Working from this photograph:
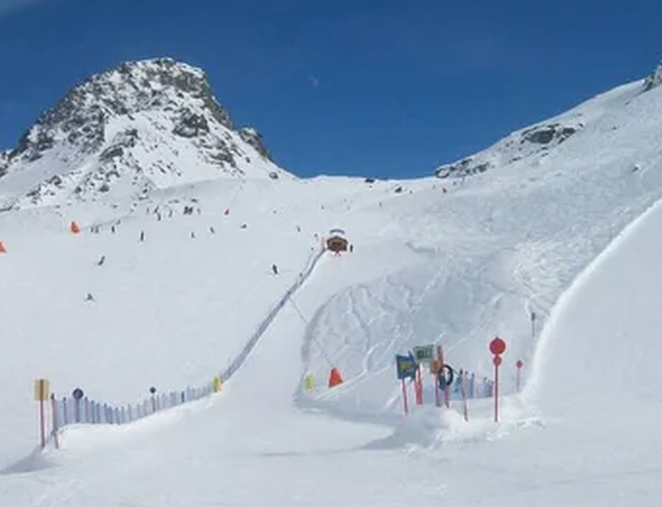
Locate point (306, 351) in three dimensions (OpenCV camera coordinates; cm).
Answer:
(-84, 332, 2851)

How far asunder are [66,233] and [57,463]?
33.6m

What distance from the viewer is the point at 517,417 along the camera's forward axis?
18.5 meters

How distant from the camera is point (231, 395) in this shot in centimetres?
2492

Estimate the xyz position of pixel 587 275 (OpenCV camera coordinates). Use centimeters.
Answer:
(828, 77, 2855)

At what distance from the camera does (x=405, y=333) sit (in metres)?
27.7

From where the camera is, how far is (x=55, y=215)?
60.2 m

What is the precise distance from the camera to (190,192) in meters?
78.4

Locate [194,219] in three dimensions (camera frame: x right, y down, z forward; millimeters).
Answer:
(-8436, -2083, 51633)

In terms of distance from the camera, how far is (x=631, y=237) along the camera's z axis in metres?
31.9

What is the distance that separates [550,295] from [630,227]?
7267 mm

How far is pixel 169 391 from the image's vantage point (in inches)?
991

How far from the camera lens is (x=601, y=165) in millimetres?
52014

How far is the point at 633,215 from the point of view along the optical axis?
113ft
